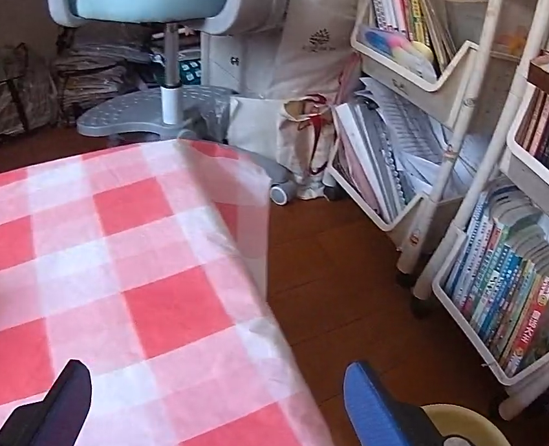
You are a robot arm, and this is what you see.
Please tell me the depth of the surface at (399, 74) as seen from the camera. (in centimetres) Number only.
65.3
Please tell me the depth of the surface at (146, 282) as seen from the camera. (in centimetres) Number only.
25.3
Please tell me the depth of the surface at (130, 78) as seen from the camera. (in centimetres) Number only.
128.0
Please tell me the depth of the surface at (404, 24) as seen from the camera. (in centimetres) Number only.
65.9
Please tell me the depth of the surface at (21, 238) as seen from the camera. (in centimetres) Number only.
26.7
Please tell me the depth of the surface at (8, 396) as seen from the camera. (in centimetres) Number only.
17.6
